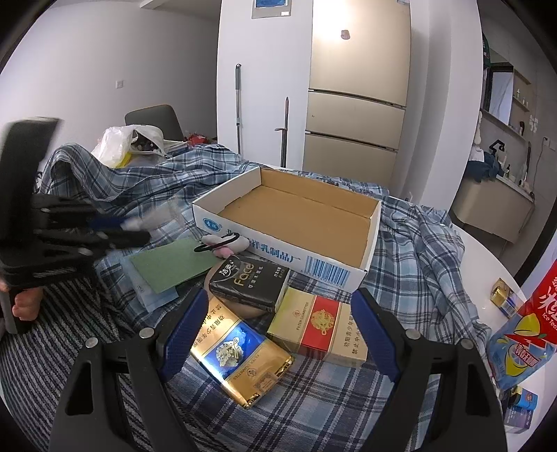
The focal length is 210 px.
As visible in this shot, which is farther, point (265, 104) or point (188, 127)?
point (188, 127)

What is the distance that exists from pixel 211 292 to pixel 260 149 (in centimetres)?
177.5

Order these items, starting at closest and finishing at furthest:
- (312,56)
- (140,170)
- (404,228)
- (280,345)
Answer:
(280,345) < (404,228) < (140,170) < (312,56)

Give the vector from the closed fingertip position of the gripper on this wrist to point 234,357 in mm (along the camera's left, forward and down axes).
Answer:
(34, 11, 58)

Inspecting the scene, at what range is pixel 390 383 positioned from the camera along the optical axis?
0.139m

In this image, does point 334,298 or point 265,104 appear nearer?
point 334,298

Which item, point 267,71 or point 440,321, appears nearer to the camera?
point 440,321

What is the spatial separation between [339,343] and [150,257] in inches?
8.48

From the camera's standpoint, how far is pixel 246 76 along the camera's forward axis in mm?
1421

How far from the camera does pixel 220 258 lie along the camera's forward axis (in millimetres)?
248

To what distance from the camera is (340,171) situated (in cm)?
115.4

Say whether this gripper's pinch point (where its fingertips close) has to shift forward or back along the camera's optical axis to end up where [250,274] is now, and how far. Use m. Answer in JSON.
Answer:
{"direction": "forward", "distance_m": 0.062}

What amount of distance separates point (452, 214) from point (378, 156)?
823 mm

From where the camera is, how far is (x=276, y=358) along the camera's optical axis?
138 mm

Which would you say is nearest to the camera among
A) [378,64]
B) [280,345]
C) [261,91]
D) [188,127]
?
[280,345]

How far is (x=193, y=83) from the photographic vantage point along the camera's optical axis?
8.124 feet

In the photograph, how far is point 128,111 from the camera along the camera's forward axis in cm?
179.0

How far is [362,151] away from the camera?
104.1 cm

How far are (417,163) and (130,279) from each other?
5.390 feet

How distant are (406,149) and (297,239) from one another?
5.151ft

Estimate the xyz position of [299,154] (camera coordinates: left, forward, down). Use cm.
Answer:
(-17.9, 167.4, -63.8)

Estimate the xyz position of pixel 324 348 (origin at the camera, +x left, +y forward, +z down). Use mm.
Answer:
(-38, 154, 95)

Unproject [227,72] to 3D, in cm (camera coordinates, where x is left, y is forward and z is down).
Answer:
(43.8, 143.6, -137.9)

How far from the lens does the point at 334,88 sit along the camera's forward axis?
0.898 metres

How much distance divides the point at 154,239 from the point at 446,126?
1397 mm

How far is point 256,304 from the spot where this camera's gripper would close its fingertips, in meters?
0.055

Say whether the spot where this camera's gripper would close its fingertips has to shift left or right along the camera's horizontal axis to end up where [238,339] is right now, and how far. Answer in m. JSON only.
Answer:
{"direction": "left", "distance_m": 0.031}
